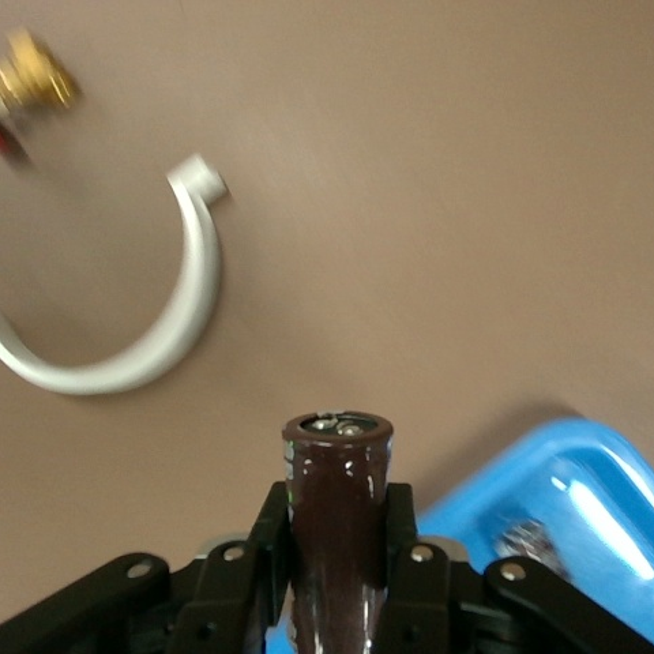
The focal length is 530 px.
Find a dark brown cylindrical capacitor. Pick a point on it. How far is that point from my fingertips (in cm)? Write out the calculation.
Where the fingertips would meet: pixel (340, 532), depth ≈ 16.4 cm
Dark brown cylindrical capacitor: pixel (337, 453), depth ≈ 12.5 cm
Forward = object depth - fingertip depth = 12.5 - 16.4 = -3.9 cm
Right of the fingertips ≈ 0.2 cm
Down from the fingertips ≈ -3.4 cm
Distance = √(forward² + right² + down²) = √((-3.9)² + 0.2² + (-3.4)²) = 5.2 cm
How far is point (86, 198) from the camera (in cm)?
35.7
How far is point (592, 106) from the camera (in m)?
0.323
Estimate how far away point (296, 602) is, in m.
0.135
